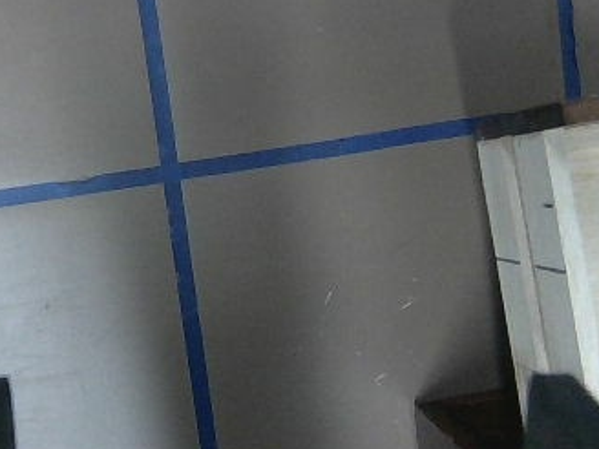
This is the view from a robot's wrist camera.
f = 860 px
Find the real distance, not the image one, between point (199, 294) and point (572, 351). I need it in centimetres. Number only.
20.5
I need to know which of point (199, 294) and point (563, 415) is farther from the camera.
point (199, 294)
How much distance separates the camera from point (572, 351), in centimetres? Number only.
35.3
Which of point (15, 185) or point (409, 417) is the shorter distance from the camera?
point (15, 185)
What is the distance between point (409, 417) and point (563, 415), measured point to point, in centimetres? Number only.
39.6
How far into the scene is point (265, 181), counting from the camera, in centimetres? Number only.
47.6
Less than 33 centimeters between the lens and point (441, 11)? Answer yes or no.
No.
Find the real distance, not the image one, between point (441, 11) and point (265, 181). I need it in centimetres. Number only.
13.7
